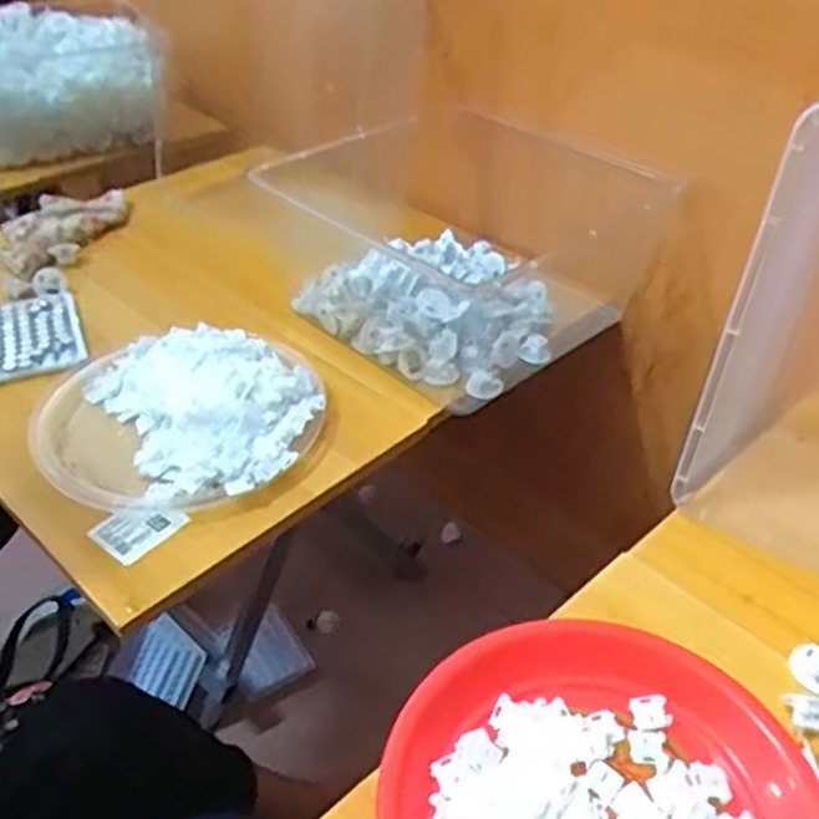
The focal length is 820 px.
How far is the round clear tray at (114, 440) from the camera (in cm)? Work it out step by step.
Edge pixels: (29, 425), (323, 419)
True size ≈ 25.0 cm
Apparent size = sqrt((323 - 29)^2 + (425 - 419)^2) = 294 px
Distance from the camera = focal length * true size / apparent size = 820 * 25.0 / 294 = 69.7 cm
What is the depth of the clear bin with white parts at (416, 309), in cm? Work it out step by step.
Edge pixels: (249, 181), (677, 184)
True size ≈ 44.3 cm
Apparent size = sqrt((677 - 249)^2 + (184 - 181)^2) = 428 px
Distance from the camera = focal length * true size / apparent size = 820 * 44.3 / 428 = 84.9 cm
